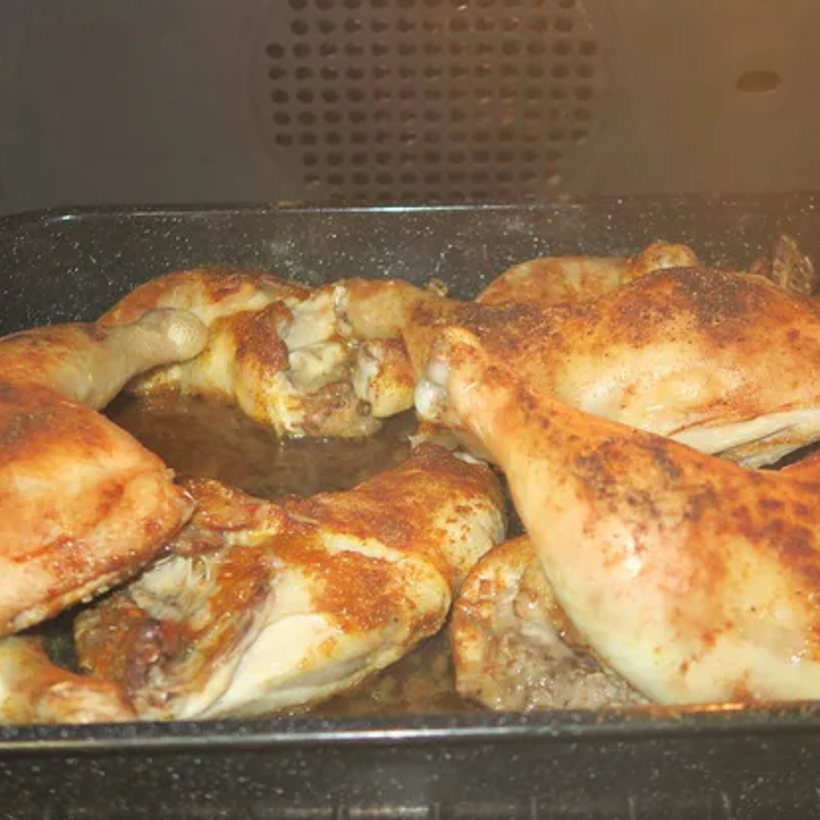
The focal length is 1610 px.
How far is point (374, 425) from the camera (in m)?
0.665
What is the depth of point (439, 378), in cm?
58.1
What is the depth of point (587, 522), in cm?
52.8
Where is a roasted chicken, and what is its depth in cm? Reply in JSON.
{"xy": [678, 360], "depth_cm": 58.3}
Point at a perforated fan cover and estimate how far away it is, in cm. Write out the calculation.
Position in the image: (433, 62)
Edges: (255, 66), (607, 66)
Span in the image = 607 - 255 = 352 px
Physical span: about 15.1 cm
Distance from the camera = focal length * physical span / span in the image = 1610 * 15.1 / 352 = 69.1 cm
